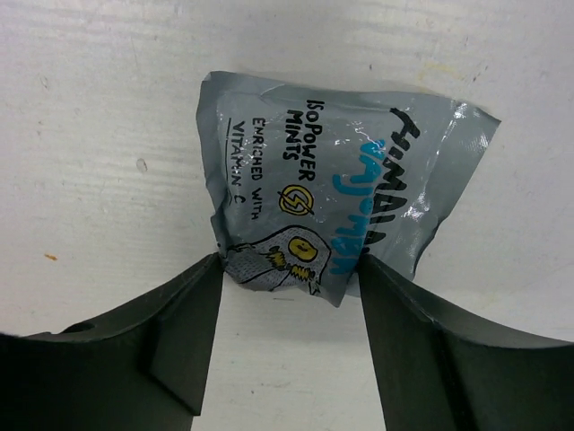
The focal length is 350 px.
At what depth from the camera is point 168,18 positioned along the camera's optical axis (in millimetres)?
111

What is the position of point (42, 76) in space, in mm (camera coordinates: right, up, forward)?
(-86, 49, 119)

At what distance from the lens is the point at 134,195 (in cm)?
13.9

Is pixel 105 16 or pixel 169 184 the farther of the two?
pixel 169 184

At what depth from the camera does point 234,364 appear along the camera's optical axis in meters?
0.18

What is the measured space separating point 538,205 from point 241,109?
0.391ft

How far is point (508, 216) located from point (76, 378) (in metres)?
0.15

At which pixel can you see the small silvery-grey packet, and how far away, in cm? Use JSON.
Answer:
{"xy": [332, 180], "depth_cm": 11.2}

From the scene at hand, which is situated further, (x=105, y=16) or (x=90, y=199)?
(x=90, y=199)

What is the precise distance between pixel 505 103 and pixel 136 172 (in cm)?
13.5

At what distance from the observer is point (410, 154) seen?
117 millimetres

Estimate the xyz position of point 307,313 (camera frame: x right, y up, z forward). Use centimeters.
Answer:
(0.6, -4.2, 15.9)

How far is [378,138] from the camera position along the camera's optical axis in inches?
4.29

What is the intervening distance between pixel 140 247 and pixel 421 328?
0.12 meters

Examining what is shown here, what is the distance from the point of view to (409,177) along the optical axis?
0.12 metres

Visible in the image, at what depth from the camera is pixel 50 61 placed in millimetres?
117

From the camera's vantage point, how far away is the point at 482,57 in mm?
114
